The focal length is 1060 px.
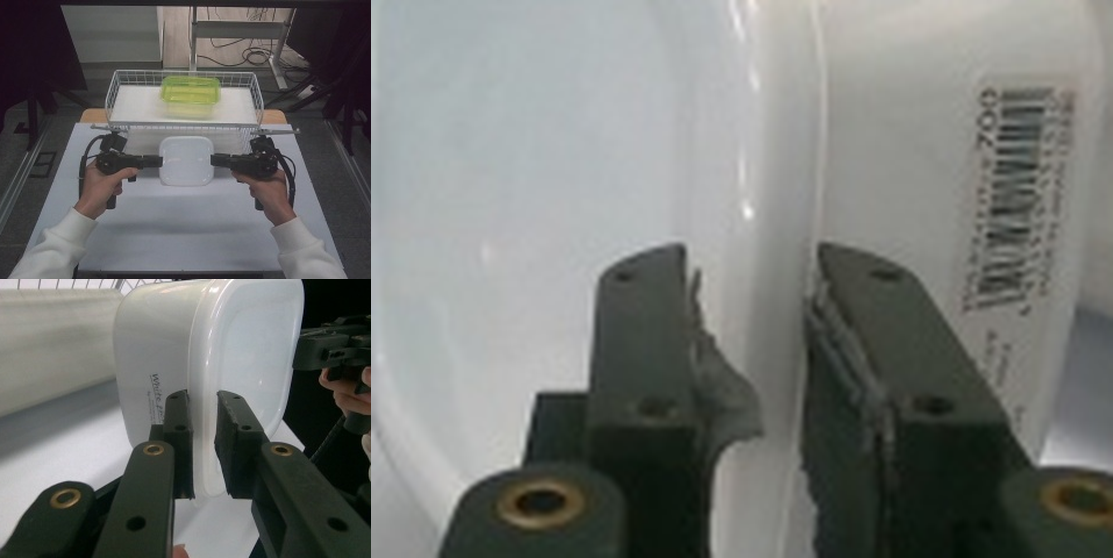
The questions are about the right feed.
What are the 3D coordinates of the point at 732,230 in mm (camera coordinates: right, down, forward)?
(-1, -5, 104)

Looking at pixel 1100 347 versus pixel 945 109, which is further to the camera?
pixel 1100 347

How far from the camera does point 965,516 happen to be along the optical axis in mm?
76

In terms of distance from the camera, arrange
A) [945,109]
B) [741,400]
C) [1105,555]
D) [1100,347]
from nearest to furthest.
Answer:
[1105,555] < [741,400] < [945,109] < [1100,347]

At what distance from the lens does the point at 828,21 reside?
0.366ft

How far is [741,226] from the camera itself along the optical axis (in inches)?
4.06

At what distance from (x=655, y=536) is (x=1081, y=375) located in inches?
11.16

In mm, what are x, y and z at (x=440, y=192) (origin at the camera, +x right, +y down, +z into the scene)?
(-56, -16, 194)

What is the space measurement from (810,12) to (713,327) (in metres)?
0.033

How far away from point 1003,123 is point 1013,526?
0.082 metres

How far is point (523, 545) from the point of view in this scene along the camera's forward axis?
2.52 inches

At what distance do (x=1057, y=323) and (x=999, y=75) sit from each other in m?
0.049

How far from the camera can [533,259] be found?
0.578 ft

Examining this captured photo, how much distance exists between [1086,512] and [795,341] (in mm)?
40

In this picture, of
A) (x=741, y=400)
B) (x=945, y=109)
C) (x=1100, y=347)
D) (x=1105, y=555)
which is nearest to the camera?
(x=1105, y=555)

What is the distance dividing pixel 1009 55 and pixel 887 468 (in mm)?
79

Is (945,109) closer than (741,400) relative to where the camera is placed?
No

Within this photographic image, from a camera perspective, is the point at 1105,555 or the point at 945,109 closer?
the point at 1105,555

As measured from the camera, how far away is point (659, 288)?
0.098m

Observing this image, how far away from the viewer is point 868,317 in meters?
0.090

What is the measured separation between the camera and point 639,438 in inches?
2.92

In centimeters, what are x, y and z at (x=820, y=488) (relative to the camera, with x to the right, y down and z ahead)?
(0.7, 1.9, 9.4)

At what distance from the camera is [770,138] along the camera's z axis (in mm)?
101
